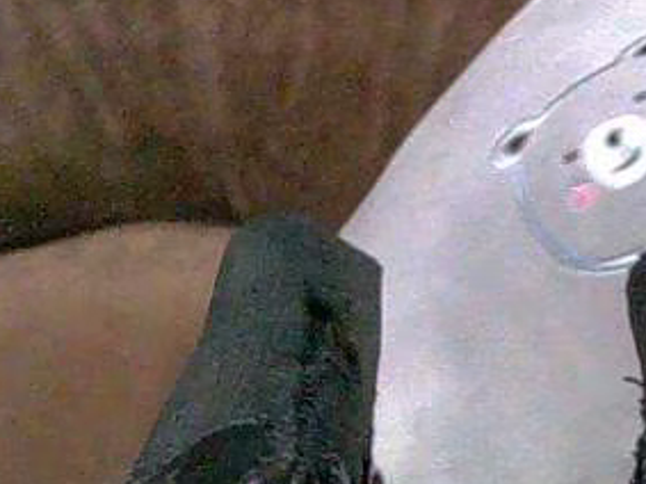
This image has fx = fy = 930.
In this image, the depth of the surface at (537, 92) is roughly 13.6 in.
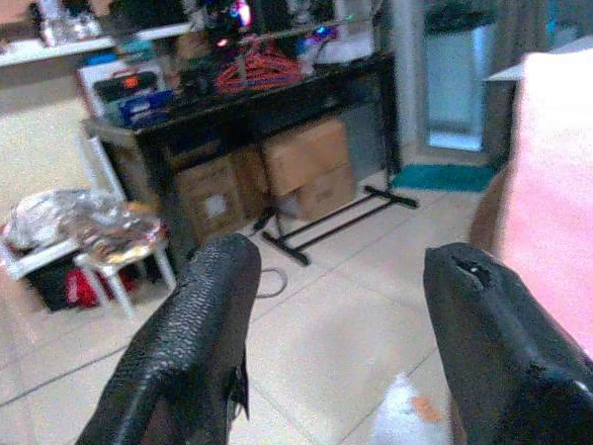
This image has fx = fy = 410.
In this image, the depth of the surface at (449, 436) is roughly 24.7 in.
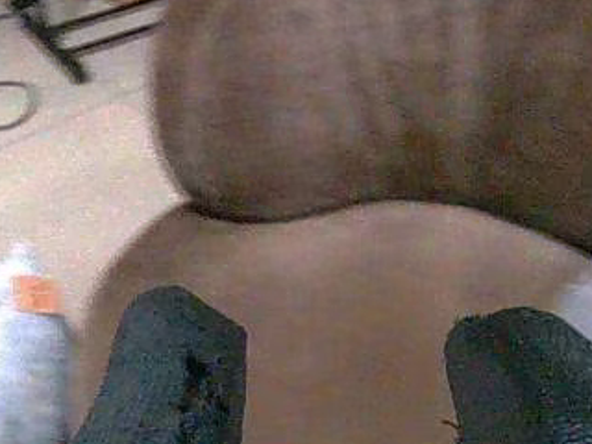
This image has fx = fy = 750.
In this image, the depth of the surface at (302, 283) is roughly 27.2 in.
